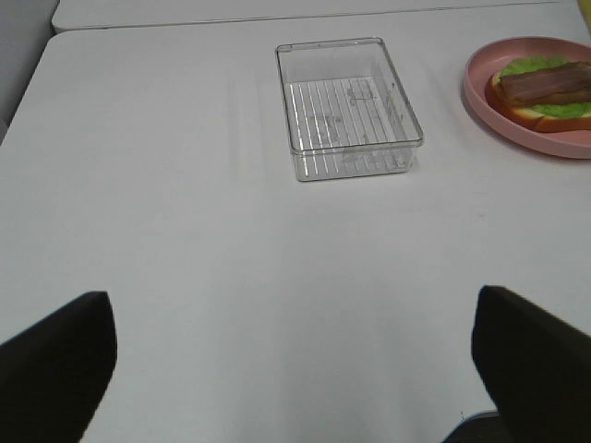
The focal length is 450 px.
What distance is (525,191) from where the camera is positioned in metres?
0.467

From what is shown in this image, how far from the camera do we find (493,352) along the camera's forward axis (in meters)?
0.112

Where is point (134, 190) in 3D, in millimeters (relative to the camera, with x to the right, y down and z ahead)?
(-165, -11, 473)

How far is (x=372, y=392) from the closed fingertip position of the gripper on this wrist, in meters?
0.252

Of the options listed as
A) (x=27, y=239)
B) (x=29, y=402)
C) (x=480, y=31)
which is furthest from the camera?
(x=480, y=31)

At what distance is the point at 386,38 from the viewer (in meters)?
0.656

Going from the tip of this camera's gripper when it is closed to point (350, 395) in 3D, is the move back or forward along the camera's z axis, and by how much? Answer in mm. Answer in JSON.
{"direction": "forward", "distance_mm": 217}

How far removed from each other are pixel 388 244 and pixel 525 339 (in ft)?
1.089

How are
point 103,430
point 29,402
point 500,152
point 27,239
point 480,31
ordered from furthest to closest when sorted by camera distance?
point 480,31 → point 500,152 → point 27,239 → point 103,430 → point 29,402

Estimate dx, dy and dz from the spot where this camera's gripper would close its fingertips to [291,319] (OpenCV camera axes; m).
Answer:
(-0.002, 0.067, 0.257)

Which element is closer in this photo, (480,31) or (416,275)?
(416,275)

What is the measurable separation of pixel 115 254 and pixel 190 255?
0.225 ft

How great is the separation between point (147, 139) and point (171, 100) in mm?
74

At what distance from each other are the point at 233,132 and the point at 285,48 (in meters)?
0.124

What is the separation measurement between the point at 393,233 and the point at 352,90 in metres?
0.226

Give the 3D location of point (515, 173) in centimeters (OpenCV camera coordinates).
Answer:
(23.3, -2.9, 48.3)

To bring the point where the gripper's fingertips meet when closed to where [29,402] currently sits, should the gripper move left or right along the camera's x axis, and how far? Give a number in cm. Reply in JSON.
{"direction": "left", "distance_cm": 4.8}

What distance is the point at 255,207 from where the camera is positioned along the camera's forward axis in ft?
1.503

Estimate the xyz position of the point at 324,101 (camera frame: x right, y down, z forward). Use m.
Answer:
(0.038, -0.123, 0.565)

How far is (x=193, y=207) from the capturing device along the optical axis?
18.05 inches

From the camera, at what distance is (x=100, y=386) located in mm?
112

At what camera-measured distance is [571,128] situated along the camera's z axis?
51.0cm

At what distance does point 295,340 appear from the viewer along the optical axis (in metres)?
0.366

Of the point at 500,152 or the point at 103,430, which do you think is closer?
the point at 103,430

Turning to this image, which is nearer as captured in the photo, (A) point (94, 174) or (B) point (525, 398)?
(B) point (525, 398)

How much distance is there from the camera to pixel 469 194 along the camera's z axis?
1.529 feet

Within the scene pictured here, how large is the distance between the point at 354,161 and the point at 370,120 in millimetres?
99
